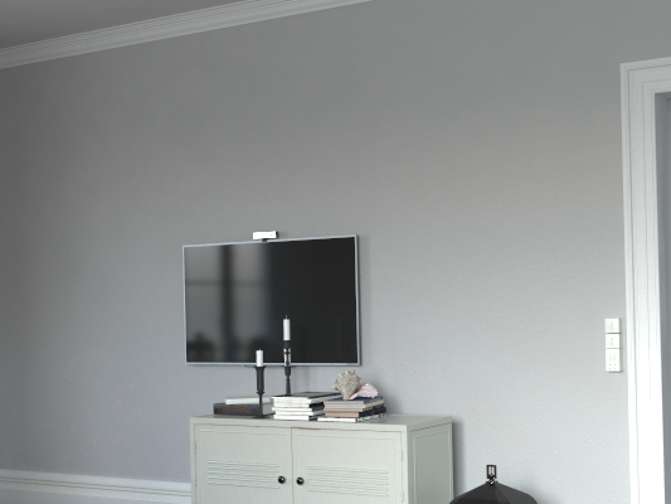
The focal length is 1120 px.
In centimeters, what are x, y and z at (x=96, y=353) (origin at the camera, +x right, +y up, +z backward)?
(-129, -55, -619)

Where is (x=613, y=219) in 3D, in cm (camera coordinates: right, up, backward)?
(114, 13, -452)

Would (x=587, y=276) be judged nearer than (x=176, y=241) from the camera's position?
Yes

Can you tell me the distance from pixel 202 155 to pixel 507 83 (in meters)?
1.74

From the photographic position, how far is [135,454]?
19.7 feet

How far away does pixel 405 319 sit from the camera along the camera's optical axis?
508cm

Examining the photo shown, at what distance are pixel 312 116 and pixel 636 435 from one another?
216cm

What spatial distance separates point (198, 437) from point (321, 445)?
679 millimetres

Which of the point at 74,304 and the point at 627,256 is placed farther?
the point at 74,304

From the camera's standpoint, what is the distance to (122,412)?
6.07 metres

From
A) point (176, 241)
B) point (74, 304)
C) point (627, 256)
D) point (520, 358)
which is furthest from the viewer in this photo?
point (74, 304)

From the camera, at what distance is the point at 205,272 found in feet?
18.7

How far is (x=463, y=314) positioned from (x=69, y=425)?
2.55m

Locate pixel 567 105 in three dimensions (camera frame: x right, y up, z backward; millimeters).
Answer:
(974, 618, -4660)

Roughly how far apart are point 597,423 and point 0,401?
12.0ft

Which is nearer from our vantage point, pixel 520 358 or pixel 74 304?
pixel 520 358

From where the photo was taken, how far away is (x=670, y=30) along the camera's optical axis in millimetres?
4415

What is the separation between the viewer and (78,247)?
628cm

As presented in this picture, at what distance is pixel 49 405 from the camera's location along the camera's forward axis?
6.39 m

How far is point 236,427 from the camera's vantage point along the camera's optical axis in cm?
496

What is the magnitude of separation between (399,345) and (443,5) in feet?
5.05

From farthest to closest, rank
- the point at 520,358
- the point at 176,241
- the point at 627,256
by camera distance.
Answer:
the point at 176,241
the point at 520,358
the point at 627,256

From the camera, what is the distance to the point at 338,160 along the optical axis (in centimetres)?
532
